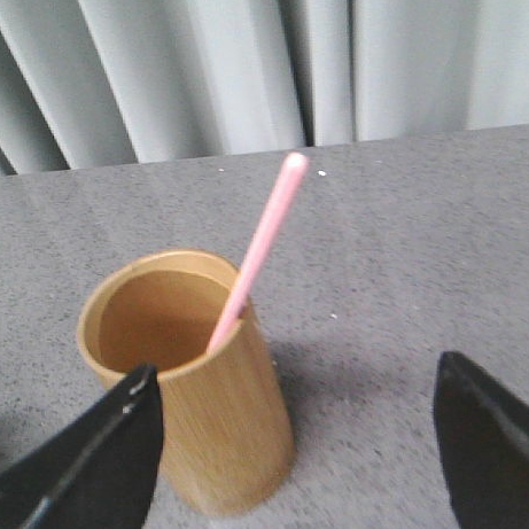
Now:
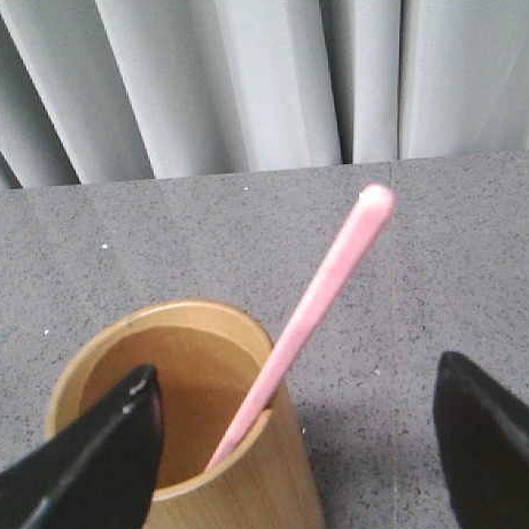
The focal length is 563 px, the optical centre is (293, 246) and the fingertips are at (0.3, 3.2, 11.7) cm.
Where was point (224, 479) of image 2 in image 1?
[211, 366]
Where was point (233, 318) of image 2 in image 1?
[214, 262]
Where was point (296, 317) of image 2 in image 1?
[254, 245]
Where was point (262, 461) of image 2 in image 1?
[238, 356]
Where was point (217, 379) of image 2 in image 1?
[203, 313]
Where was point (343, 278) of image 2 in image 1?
[281, 214]
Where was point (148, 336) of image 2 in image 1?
[147, 279]
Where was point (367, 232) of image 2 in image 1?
[297, 182]
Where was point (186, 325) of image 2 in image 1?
[177, 269]
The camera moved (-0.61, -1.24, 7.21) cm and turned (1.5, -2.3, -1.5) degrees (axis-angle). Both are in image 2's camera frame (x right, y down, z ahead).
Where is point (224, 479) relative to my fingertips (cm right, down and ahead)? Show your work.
Match in image 1: (211, 366)
Lens distortion: small
Without the rotation = (211, 366) rotated by (-1.5, 2.3, 1.5) degrees = (230, 379)
Parallax in y = 379 - 479 = -100 px
Pixels from centre = 379 - 246 = 133 px
Depth = (focal length × move down - pixels from centre × move ahead) / parallax = (563 × (-1.24) - 133 × 7.21) / (-100) = (-698.12 - 958.93) / (-100) = -1657.05 / (-100) = 16.6 cm
Right of the camera = (x - centre x) × depth / focal length = (224 - 293) × 16.6 / 563 = -2.0 cm
Down from the camera = (y - centre y) × depth / focal length = (479 - 246) × 16.6 / 563 = 6.9 cm
From the fingertips = (right, down, depth) - fingertips = (-2.0, 6.9, 16.6) - (0.3, 3.2, 11.7) = (-2.3, 3.7, 4.9) cm
Between the fingers? no
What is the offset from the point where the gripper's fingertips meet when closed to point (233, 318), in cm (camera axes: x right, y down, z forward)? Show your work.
Match in image 1: (214, 262)
Lens distortion: small
Without the rotation = (214, 262) rotated by (-1.5, 2.3, 1.5) degrees = (236, 275)
Parallax in y = 275 - 318 = -43 px
Pixels from centre = 275 - 246 = 29 px
Depth = (focal length × move down - pixels from centre × move ahead) / parallax = (563 × (-1.24) - 29 × 7.21) / (-43) = (-698.12 - 209.09) / (-43) = -907.21 / (-43) = 21.1 cm
Right of the camera = (x - centre x) × depth / focal length = (233 - 293) × 21.1 / 563 = -2.2 cm
Down from the camera = (y - centre y) × depth / focal length = (318 - 246) × 21.1 / 563 = 2.7 cm
From the fingertips = (right, down, depth) - fingertips = (-2.2, 2.7, 21.1) - (0.3, 3.2, 11.7) = (-2.5, -0.5, 9.4) cm
Between the fingers? no
